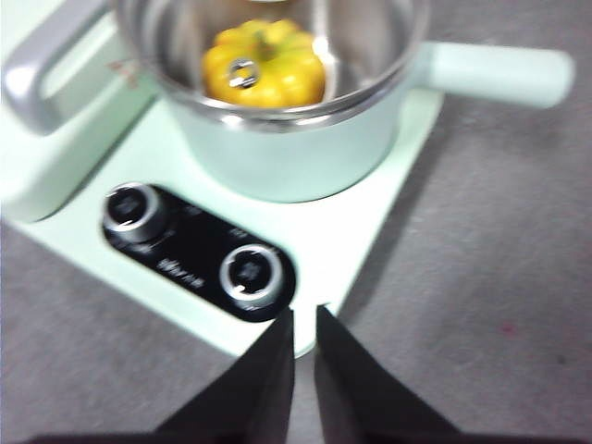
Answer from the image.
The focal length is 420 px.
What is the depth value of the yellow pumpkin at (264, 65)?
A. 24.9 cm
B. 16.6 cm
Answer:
A
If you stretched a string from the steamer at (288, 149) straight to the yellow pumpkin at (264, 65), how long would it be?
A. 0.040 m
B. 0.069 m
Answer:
B
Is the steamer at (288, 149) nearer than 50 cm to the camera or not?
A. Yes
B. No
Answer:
A
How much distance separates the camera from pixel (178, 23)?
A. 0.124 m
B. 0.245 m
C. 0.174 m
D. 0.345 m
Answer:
B
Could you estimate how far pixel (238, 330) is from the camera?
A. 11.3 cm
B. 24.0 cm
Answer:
B
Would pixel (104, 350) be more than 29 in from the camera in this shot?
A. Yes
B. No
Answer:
B
